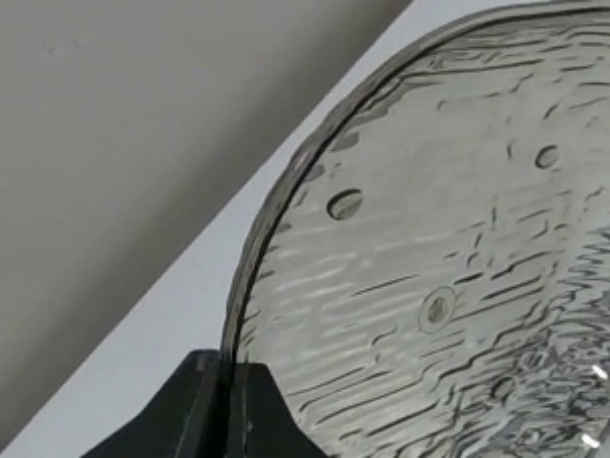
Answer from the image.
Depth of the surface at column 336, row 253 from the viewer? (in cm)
Approximately 14.4 cm
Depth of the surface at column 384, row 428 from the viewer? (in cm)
Approximately 17.6 cm
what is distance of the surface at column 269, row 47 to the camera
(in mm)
Approximately 424 mm
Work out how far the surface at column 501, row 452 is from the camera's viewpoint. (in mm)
Approximately 207 mm
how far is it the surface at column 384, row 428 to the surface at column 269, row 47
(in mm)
Approximately 288 mm
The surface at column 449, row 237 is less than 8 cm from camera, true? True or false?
False
